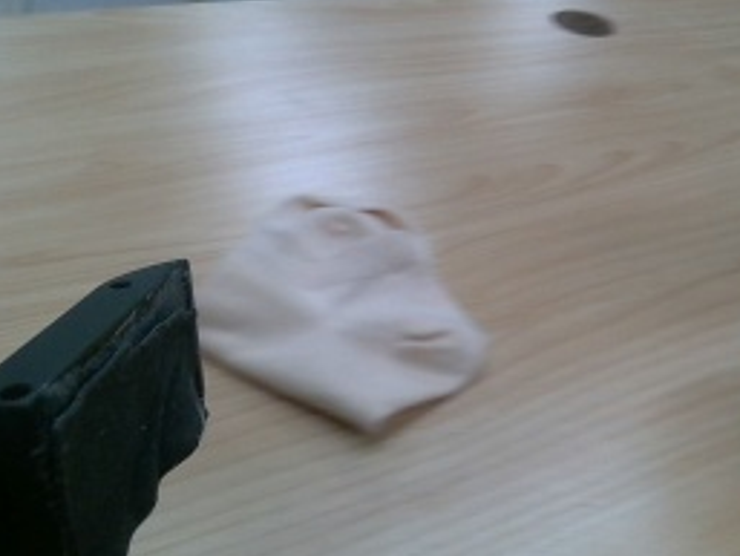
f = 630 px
- Okay, pixel <67, 361> versus pixel <346, 303>: which one's closer to the camera?
- pixel <67, 361>
- What's the depth of pixel <381, 229> in this frame (centimetres)? No need to be exact. Don't use digits.
- twenty-six centimetres
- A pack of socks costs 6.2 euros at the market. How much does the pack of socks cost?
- The pack of socks costs 6.2 euros.
- From the camera, how far is pixel <243, 237> (centimetres)? No need to be exact. Don't use digits.
- twenty-seven centimetres
- Compute the depth difference, pixel <38, 133> minus the flat sock seen at <346, 312>. Use centimetres. No need to be exact. Don't use digits.
- eight centimetres
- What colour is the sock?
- Pale pinkish beige
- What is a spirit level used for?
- A spirit level is used to check whether a surface is perfectly horizontal or vertical.
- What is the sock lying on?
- The sock is lying on a surface with a light wood grain.
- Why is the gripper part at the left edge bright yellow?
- It isn't yellow; it's black.
